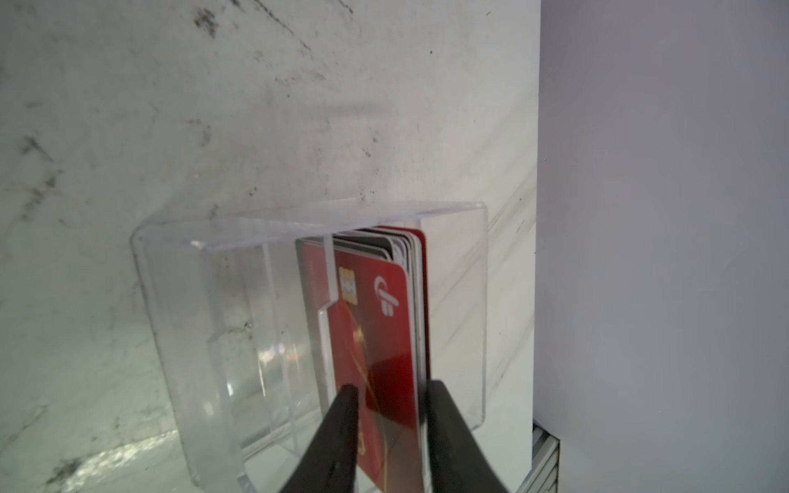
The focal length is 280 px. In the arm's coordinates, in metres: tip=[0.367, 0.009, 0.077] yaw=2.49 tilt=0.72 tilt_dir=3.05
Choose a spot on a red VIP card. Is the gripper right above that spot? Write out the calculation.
Red VIP card: at (371, 314)
Where the gripper would land: (391, 399)
Gap right in the image ≈ -0.007 m
Gap up in the image ≈ 0.030 m
Image right, in the arm's axes = (cos(yaw), sin(yaw)) = (cos(2.49), sin(2.49)) = (-0.795, 0.606)
Image up, in the arm's axes = (-sin(yaw), cos(yaw)) = (-0.606, -0.795)
Move = gap right · image right + gap up · image up = -0.007 · (-0.795, 0.606) + 0.030 · (-0.606, -0.795) = (-0.013, -0.028) m
Goal = tip + move = (0.367, 0.009) + (-0.013, -0.028) = (0.354, -0.019) m
Length of the move = √((-0.013)² + (-0.028)²) = 0.031 m
Lined up (within 0.02 m)? 0.031 ≥ 0.02, so no
